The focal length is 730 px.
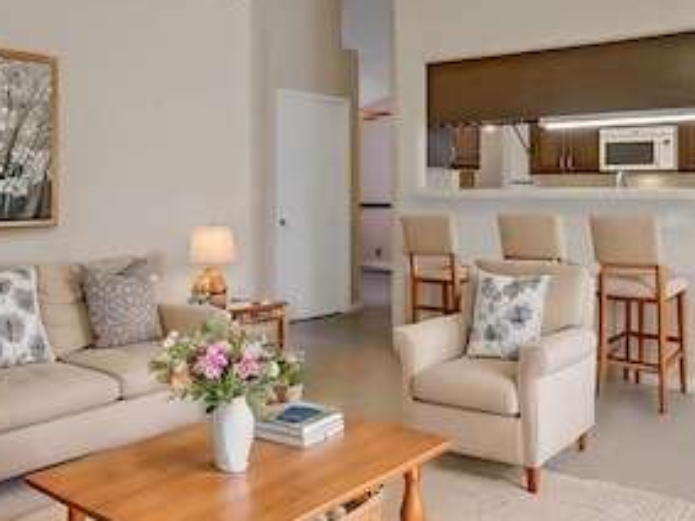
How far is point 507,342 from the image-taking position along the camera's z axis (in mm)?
3327

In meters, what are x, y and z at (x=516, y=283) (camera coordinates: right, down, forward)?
(0.81, 0.11, 3.38)

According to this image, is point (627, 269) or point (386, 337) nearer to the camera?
point (627, 269)

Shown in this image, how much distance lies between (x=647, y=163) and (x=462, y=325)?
246 cm

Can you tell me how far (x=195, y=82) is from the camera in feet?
16.5

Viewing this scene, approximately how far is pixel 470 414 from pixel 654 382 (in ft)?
6.79

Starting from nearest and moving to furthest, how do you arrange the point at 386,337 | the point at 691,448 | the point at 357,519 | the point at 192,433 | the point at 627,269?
the point at 357,519 → the point at 192,433 → the point at 691,448 → the point at 627,269 → the point at 386,337

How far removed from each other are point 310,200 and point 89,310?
3228 millimetres

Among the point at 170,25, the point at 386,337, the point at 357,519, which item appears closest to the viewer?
the point at 357,519

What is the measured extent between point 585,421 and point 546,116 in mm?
2510

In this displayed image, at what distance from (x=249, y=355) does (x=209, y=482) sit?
1.23ft

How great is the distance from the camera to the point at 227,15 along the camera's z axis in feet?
17.0

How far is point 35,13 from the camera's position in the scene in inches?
169

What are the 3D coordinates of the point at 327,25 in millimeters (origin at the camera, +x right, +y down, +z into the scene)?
(-156, -2276, 7078)

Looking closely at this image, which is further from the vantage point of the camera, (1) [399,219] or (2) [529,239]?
(1) [399,219]

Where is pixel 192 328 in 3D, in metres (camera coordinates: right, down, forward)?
(-0.78, 0.34, 4.16)

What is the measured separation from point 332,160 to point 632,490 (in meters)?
4.93

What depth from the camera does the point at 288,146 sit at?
689 cm

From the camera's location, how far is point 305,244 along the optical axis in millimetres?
7132

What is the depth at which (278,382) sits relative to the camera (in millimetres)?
2387

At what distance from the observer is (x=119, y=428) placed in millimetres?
3694

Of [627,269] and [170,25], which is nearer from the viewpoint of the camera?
[627,269]

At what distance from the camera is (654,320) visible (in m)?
4.64
